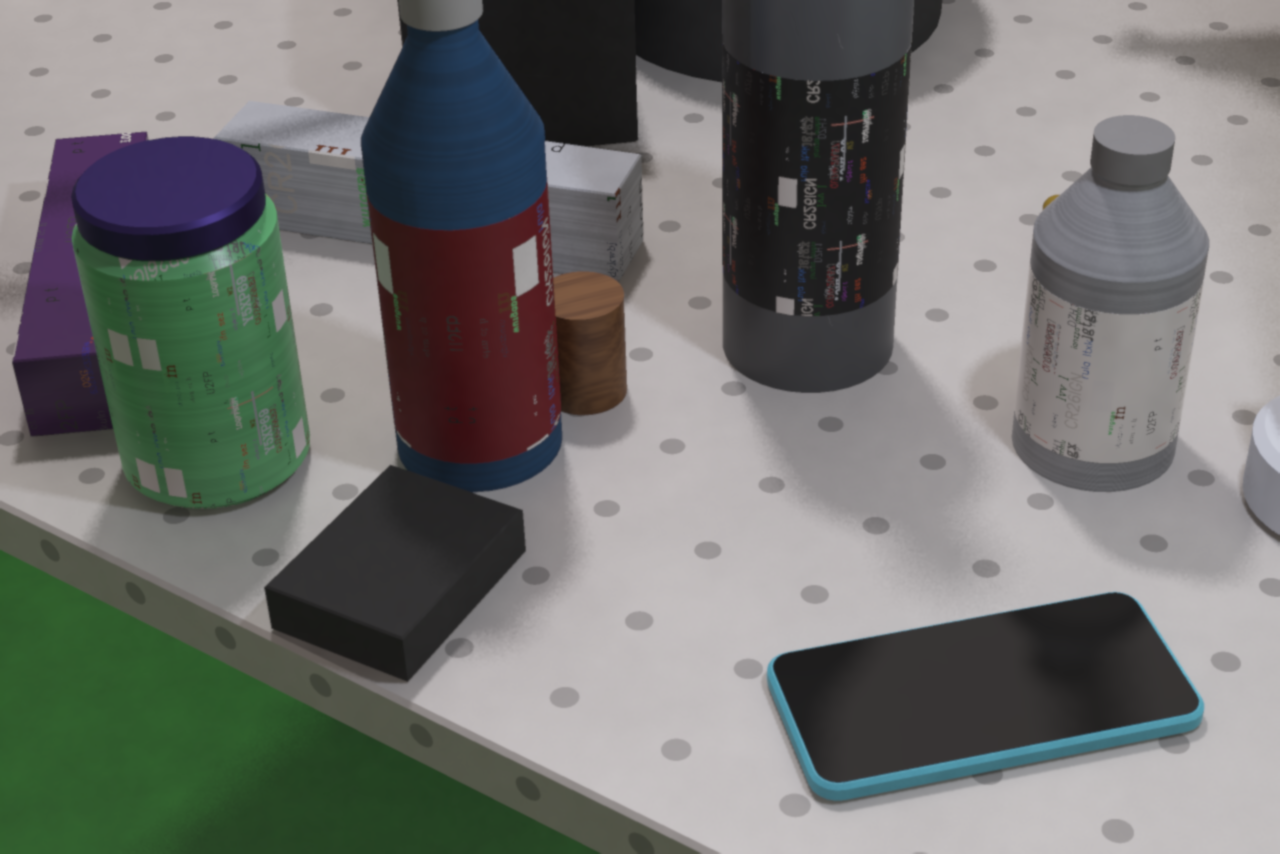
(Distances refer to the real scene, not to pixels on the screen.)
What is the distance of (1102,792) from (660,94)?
526 mm

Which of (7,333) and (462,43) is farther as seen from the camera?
(7,333)

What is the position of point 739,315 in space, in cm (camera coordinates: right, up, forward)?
(4.3, 4.8, 89.3)

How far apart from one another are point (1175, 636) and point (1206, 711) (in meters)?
0.039

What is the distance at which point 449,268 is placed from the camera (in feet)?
2.570

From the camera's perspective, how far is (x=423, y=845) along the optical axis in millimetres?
1821

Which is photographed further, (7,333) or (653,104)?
(653,104)

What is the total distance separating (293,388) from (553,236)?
177mm

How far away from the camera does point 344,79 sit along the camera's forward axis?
1.138m

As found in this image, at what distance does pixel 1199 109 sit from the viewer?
3.569 ft

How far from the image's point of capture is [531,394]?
832mm

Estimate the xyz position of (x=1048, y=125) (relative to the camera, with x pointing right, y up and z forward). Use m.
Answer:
(0.211, 0.156, 1.078)

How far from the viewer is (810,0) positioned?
78.7 centimetres

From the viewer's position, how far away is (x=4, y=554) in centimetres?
214.9

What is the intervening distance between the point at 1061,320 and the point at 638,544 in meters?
0.186

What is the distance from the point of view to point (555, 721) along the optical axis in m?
0.744

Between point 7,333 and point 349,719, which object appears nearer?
point 349,719

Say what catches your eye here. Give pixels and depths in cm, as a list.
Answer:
- cylinder (590, 342): 86.6 cm
- box (396, 571): 77.7 cm
